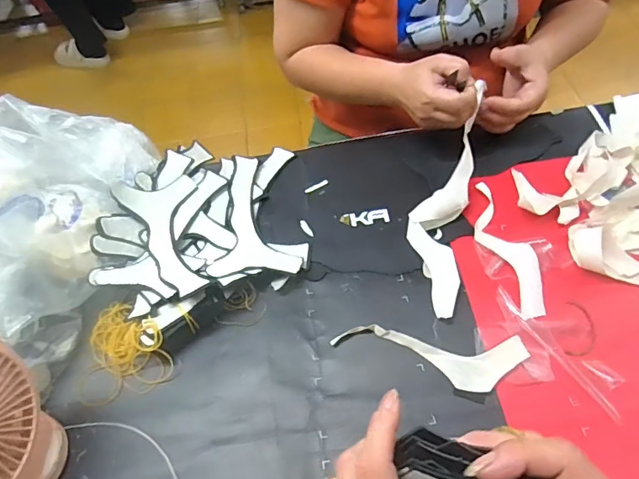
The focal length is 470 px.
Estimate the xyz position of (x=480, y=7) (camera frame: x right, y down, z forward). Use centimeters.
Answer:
(20.1, -28.9, 58.9)

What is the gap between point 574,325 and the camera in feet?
1.440

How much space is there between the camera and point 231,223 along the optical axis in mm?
534

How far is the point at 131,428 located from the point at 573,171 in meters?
0.527

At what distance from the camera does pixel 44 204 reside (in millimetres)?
473

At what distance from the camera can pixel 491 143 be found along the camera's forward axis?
583mm

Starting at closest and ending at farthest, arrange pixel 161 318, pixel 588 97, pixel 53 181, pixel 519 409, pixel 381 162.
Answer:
pixel 519 409 → pixel 161 318 → pixel 53 181 → pixel 381 162 → pixel 588 97

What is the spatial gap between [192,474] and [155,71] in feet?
6.127

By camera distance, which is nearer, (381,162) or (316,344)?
(316,344)

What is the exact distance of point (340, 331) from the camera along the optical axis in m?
0.460

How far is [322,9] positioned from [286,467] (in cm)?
53.9

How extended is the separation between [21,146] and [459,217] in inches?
18.46

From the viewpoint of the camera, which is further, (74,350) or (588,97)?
(588,97)

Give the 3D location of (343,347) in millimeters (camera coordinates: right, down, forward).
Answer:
(23, 103, 450)

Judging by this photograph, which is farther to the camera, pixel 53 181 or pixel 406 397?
pixel 53 181

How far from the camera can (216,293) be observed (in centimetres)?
47.2

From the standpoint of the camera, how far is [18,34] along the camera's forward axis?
2.047 meters

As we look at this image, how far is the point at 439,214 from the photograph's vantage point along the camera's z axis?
0.504 m

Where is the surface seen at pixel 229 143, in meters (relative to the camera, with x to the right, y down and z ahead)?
(-0.312, -0.333, 1.633)

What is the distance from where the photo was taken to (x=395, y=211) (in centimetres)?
54.0

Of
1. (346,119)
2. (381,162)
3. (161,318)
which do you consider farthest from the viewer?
(346,119)

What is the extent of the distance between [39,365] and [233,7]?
1976 mm
